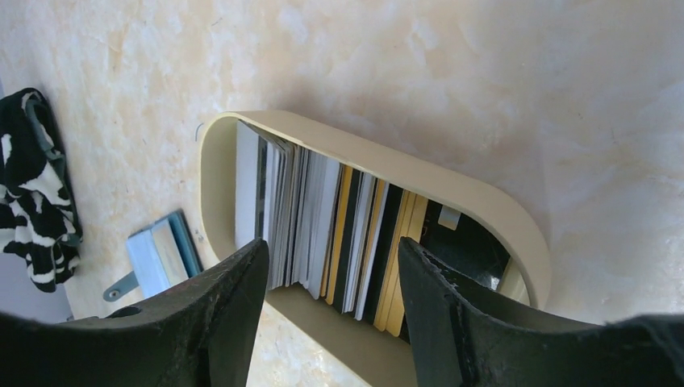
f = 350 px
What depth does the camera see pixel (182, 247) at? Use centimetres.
33.3 cm

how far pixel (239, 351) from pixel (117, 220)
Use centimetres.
43.3 cm

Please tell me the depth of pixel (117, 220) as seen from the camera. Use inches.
17.7 in

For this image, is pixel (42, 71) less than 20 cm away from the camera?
No

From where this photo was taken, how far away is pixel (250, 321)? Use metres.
0.117 m

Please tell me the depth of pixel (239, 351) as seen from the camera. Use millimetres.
105 mm

